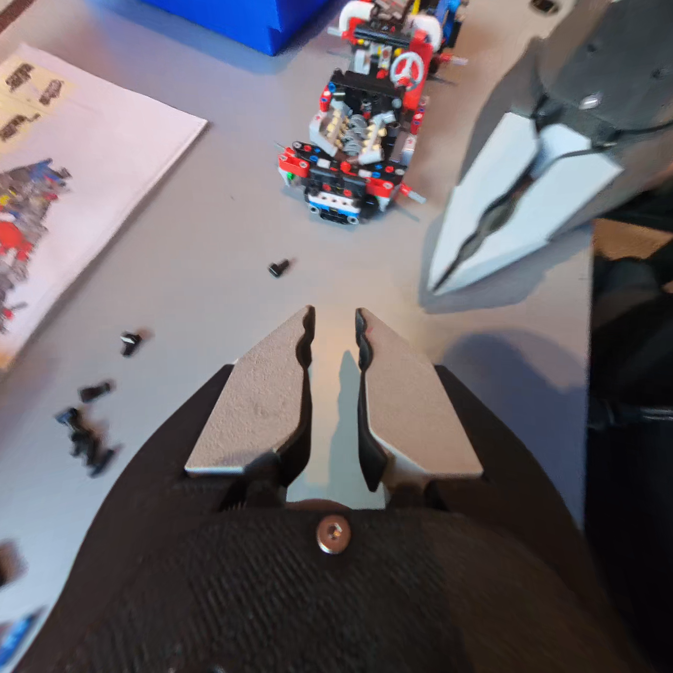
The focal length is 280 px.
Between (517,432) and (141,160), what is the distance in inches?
13.89

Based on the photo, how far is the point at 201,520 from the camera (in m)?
0.06

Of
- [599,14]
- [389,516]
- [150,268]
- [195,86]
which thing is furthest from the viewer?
[195,86]

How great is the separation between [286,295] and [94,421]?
0.15 metres

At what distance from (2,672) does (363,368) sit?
0.24 metres

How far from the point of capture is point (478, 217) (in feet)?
0.54

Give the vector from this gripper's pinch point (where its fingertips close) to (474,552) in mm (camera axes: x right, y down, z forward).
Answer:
(23, 51, -105)

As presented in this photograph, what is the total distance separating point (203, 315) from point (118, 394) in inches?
2.86

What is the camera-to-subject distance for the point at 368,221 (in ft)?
0.75

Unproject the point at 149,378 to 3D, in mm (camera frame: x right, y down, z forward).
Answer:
(-124, 28, 187)

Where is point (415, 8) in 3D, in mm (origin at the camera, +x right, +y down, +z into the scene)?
(63, -263, 226)

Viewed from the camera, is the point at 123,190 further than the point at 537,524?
Yes

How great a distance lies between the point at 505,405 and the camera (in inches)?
7.44

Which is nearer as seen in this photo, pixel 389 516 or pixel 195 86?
pixel 389 516

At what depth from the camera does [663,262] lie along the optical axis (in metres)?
0.35

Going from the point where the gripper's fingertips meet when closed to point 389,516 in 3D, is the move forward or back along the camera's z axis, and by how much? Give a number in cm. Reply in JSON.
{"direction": "back", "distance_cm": 10.0}

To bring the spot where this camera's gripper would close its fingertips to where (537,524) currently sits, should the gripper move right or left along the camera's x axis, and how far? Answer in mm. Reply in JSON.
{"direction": "right", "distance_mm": 39}

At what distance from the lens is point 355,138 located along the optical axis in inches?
8.18

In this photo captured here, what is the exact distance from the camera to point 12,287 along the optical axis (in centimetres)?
19.5

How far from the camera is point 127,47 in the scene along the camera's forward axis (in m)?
0.28

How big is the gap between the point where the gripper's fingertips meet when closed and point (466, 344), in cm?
10.6

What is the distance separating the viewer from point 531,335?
0.670ft

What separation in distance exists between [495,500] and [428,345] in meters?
0.15

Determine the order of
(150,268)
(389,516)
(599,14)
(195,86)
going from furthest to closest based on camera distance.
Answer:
(195,86) > (150,268) > (599,14) > (389,516)

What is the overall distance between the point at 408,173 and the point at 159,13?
0.32m

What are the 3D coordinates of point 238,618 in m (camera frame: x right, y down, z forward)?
(-0.014, 0.041, 0.041)

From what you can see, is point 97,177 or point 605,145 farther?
point 97,177
